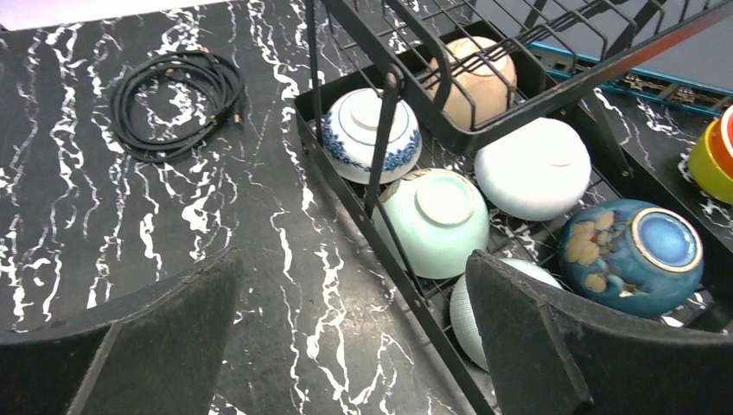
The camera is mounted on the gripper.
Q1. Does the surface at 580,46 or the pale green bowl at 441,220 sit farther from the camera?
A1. surface at 580,46

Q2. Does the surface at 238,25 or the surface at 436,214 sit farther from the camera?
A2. surface at 238,25

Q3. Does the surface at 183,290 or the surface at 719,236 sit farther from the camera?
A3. surface at 719,236

